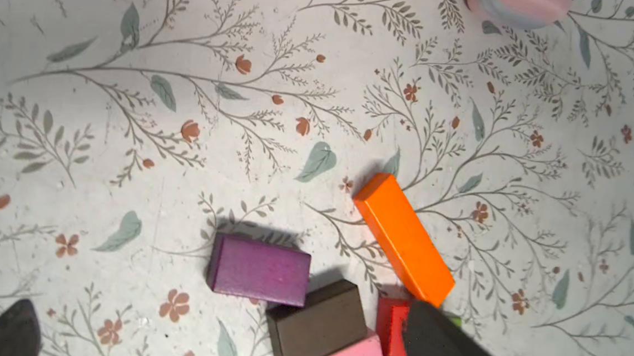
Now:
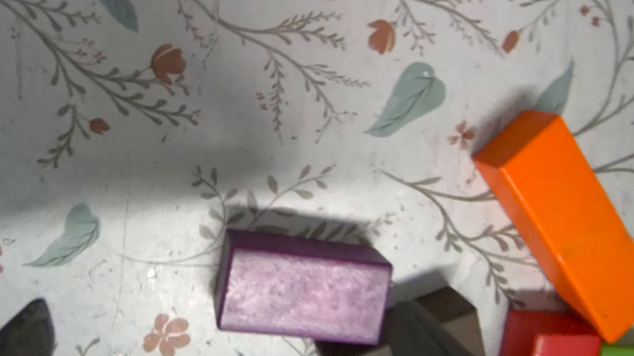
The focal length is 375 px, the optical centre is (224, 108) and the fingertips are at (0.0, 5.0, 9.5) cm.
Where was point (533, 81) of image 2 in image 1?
[380, 157]
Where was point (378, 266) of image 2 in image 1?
[303, 255]
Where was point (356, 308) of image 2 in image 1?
[291, 281]
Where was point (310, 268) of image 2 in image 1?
[265, 255]
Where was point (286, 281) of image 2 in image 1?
[251, 263]
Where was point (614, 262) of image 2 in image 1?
[428, 262]
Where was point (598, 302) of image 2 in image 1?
[424, 289]
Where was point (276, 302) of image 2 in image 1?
[246, 275]
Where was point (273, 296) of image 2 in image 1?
[245, 271]
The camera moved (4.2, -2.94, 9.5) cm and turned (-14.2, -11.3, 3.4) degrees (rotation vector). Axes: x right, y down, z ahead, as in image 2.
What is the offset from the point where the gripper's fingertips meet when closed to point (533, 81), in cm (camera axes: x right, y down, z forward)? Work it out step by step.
Same point in image 1: (380, 157)
Lens distortion: small
Without the rotation = (380, 157) rotated by (14.2, 11.3, -3.4) degrees = (477, 51)
Parallax in x = 477 − 533 = -56 px
Pixels from centre = 477 − 224 = 253 px
Depth = (focal length × move right − pixels from centre × move ahead) / parallax = (375 × 4.2 − 253 × 9.5) / (-56) = (1575 − 2403.5) / (-56) = -828.5 / (-56) = 14.8 cm
Right of the camera = (x − centre x) × depth / focal length = (533 − 224) × 14.8 / 375 = 12.2 cm
Down from the camera = (y − centre y) × depth / focal length = (81 − 108) × 14.8 / 375 = -1.1 cm
From the fingertips = (right, down, depth) − fingertips = (12.2, -1.1, 14.8) − (0.0, 5.0, 9.5) = (12.2, -6.1, 5.3) cm
Between the fingers? no
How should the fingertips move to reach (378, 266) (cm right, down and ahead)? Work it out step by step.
Same point in image 1: (303, 255)
Lens distortion: small
Without the rotation = (303, 255) rotated by (14.2, 11.3, -3.4) degrees = (383, 154)
Parallax in y = 154 − 266 = -112 px
Pixels from centre = 154 − 108 = 46 px
Depth = (focal length × move down − pixels from centre × move ahead) / parallax = (375 × (-2.94) − 46 × 9.5) / (-112) = (-1102.5 − 437) / (-112) = -1539.5 / (-112) = 13.7 cm
Right of the camera ≈ 5.7 cm
Down from the camera ≈ 5.5 cm
From the fingertips = (right, down, depth) − fingertips = (5.7, 5.5, 13.7) − (0.0, 5.0, 9.5) = (5.7, 0.5, 4.2) cm
Between the fingers? no
